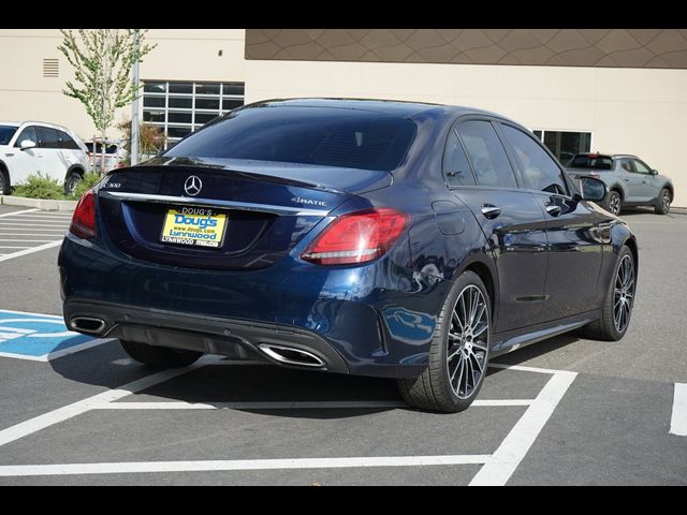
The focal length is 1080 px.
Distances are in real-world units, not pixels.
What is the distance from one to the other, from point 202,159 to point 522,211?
1.97m

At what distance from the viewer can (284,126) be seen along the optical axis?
588cm

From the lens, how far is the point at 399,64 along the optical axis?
3425 cm

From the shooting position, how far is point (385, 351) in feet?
16.4

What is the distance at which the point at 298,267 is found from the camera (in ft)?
15.9

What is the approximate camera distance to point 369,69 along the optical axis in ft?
113

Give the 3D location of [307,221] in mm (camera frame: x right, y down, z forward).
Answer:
(-162, -162, 4887)

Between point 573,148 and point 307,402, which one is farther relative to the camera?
point 573,148

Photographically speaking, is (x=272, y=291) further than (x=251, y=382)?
No

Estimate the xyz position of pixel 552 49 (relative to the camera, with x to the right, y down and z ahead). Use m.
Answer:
(6.47, -6.44, 33.53)

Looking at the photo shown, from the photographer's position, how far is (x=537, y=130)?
33781 mm

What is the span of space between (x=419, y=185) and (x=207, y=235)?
3.60 feet

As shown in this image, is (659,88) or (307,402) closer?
(307,402)

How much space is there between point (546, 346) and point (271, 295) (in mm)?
3553

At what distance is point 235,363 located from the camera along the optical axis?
6781mm

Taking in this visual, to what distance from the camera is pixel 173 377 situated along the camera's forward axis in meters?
6.31

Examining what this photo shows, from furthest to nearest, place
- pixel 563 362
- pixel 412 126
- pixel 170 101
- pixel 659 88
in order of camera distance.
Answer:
pixel 170 101 > pixel 659 88 > pixel 563 362 > pixel 412 126

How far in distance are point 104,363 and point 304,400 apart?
4.89 feet

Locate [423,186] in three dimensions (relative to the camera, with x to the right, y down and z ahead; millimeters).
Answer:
(400, -357, 5406)

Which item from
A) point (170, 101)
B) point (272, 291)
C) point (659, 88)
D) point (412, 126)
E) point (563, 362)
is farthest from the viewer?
point (170, 101)

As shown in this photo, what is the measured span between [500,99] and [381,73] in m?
3.85

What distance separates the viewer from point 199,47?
43.5 meters

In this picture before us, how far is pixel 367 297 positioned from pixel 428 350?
0.56 m
